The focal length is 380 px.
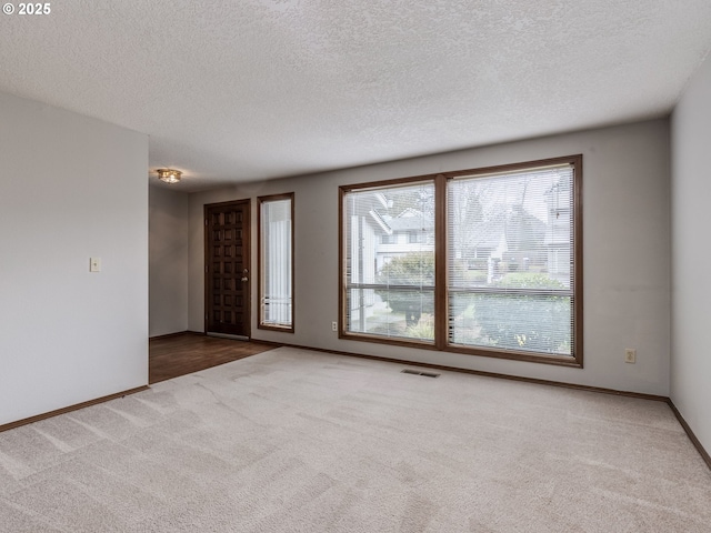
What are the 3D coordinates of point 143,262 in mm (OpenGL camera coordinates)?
(-2027, 37, -3648)

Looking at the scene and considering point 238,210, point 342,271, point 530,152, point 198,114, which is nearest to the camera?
point 198,114

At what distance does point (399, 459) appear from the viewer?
2.29 meters

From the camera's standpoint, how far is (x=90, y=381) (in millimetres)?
3191

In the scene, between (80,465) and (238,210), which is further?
(238,210)

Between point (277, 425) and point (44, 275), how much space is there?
6.95 ft

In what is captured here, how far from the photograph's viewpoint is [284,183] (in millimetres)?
5484

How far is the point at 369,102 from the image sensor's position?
9.62 feet

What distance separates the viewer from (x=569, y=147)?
361cm

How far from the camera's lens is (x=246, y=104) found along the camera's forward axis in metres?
2.96

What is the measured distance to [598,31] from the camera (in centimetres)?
204

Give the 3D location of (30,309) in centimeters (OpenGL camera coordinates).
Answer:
(-242, -32, -284)

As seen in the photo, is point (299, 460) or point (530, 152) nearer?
point (299, 460)

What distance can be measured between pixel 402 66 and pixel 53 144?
273cm

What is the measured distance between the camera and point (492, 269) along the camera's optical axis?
4.04m

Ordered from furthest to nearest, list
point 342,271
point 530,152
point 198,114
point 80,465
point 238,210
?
point 238,210
point 342,271
point 530,152
point 198,114
point 80,465

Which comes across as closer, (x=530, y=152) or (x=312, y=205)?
(x=530, y=152)

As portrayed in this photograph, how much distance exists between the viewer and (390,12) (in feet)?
6.15

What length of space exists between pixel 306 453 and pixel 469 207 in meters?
3.01

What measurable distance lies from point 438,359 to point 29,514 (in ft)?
11.6

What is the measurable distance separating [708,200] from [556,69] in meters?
1.20

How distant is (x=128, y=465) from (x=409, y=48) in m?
2.91

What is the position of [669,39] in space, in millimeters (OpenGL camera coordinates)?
(1733, 1255, -2104)
